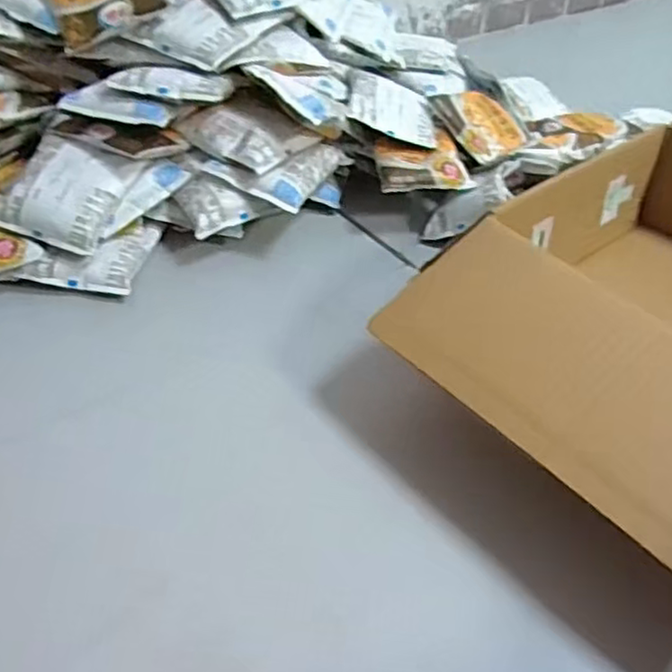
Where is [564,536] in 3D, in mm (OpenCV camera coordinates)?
(159, 140, 429)

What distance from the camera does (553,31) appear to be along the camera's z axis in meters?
1.271

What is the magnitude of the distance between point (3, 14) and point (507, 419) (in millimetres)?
574

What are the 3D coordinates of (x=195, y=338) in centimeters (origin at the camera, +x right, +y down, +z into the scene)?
(-11.5, 0.4, 55.0)

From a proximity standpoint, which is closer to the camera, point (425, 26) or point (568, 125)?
point (568, 125)

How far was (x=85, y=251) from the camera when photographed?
57.8cm

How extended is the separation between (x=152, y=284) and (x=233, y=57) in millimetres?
213

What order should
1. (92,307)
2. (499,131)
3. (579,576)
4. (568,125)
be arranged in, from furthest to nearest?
(568,125) > (499,131) > (92,307) > (579,576)

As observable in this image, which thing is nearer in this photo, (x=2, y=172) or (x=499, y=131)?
(x=2, y=172)

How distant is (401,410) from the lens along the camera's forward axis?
19.08 inches

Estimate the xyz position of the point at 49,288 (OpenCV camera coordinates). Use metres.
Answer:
(-0.249, -0.040, 0.596)

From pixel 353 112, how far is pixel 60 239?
293mm

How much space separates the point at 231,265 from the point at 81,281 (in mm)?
129

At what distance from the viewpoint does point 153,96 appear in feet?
1.921

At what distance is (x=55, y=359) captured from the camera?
0.532 m

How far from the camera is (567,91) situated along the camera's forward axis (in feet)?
3.887

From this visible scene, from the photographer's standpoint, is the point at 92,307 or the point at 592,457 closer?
the point at 592,457

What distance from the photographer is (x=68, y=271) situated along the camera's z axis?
1.946ft

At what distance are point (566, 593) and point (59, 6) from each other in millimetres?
628

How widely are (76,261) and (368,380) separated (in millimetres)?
284

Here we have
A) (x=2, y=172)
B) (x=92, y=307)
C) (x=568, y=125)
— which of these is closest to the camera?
(x=92, y=307)

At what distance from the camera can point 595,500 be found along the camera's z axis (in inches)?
13.91

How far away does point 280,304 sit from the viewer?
585mm
